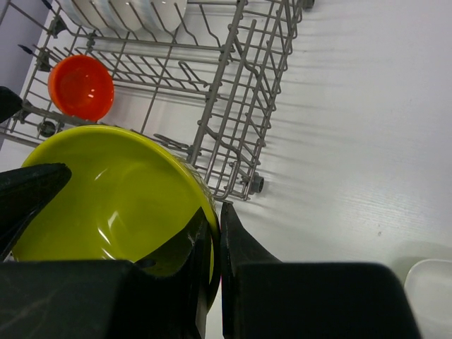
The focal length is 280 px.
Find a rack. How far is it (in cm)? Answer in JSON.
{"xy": [203, 80], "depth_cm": 49.0}
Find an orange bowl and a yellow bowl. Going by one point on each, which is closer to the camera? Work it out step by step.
Orange bowl: pixel (80, 81), depth ~ 48.8 cm
Yellow bowl: pixel (131, 195), depth ~ 17.5 cm
Comparison: 17.5 < 48.8
Answer: yellow bowl
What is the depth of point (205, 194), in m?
0.124
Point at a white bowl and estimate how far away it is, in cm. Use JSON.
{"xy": [168, 14], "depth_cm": 48.3}
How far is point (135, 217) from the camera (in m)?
0.179
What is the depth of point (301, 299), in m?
0.031
